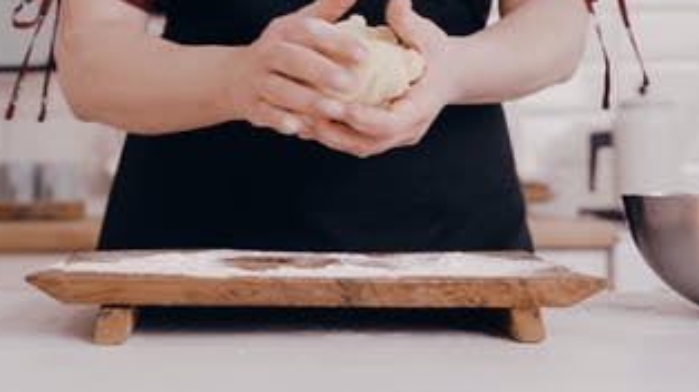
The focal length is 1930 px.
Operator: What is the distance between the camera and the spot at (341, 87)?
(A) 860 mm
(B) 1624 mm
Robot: B
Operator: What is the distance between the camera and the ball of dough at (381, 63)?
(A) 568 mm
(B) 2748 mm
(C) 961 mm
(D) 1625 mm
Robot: D
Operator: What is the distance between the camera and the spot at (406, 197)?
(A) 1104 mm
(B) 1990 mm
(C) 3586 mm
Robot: B
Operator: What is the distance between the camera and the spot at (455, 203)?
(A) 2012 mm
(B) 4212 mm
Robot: A
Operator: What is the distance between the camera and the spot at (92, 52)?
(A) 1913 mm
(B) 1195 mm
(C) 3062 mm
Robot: A
